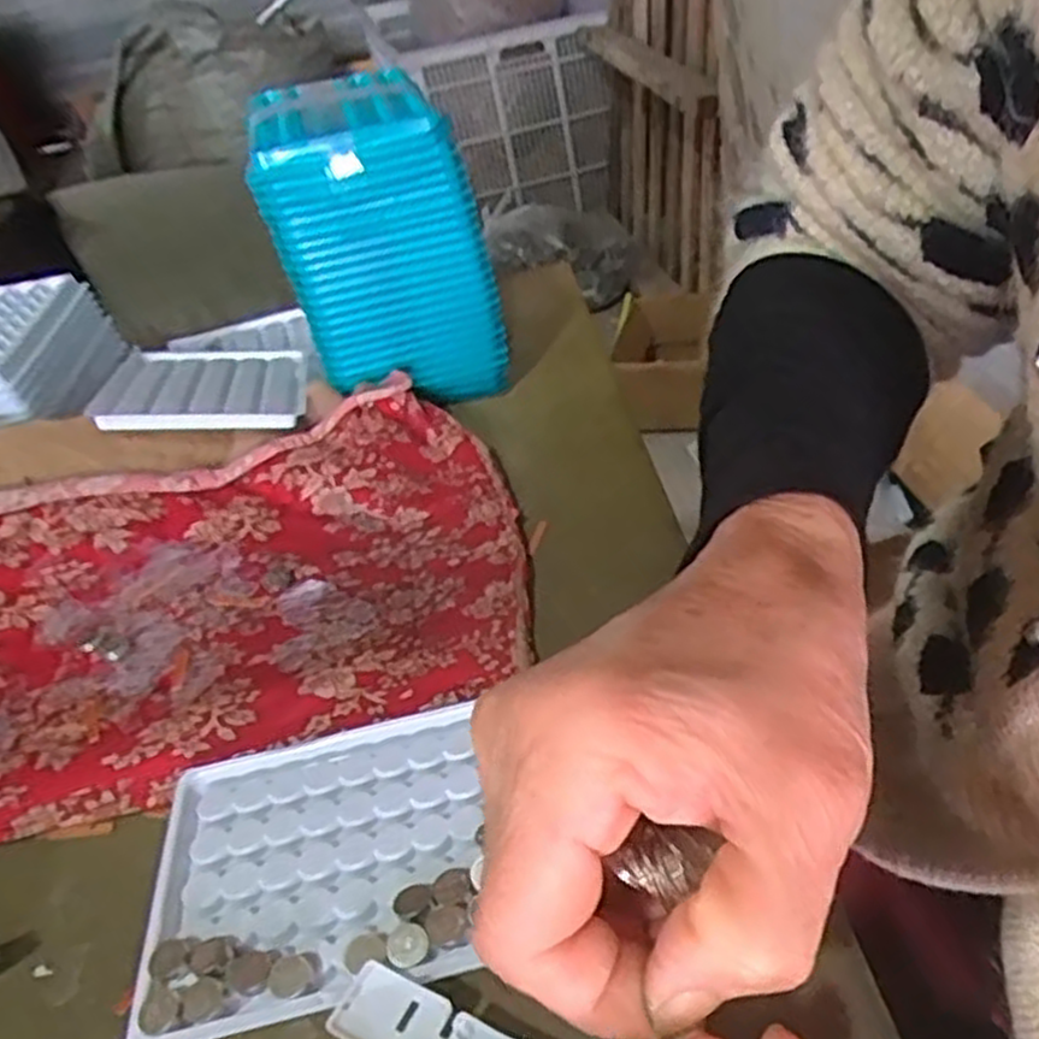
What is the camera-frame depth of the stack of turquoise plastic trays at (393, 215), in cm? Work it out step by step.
Opposite edges: (350, 74), (440, 402)
Real size across the line of sight ≈ 18.1 cm
Size in pixels = √((440 − 350)² + (402 − 74)²) = 340 px
Focal length ≈ 900 px
Depth = focal length × real size / size in pixels = 900 × 18.1 / 340 = 47.9 cm
